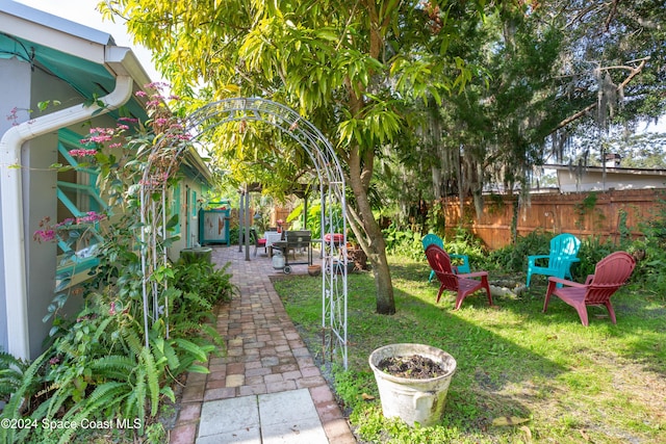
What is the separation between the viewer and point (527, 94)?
6258mm

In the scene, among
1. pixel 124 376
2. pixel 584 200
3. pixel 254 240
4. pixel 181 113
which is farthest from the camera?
pixel 254 240

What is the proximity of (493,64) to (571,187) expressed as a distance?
367 inches

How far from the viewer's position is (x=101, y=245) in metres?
2.73

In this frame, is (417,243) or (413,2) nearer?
(413,2)

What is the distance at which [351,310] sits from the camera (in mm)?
5012

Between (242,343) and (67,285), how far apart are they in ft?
5.76

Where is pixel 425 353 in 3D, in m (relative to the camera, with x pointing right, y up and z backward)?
(0.71, -1.01, -2.67)

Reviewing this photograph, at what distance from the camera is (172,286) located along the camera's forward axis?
3.76 m

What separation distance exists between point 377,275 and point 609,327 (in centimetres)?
282

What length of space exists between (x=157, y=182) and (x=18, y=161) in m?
0.88

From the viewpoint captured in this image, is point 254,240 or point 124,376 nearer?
point 124,376

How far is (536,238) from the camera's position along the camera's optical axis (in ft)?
24.0

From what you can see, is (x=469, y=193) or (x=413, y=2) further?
(x=469, y=193)

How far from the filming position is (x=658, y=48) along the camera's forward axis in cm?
685

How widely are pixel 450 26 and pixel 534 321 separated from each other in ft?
12.1

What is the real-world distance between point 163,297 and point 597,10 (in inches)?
385

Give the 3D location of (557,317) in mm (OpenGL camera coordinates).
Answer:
(2941, -1255, -4566)

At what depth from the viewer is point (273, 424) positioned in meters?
2.34

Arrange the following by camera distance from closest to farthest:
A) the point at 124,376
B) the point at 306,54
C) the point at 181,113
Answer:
the point at 124,376
the point at 306,54
the point at 181,113

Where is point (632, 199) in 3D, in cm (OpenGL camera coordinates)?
(528, 40, -615)

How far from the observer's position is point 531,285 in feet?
20.9

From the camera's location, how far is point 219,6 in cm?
346
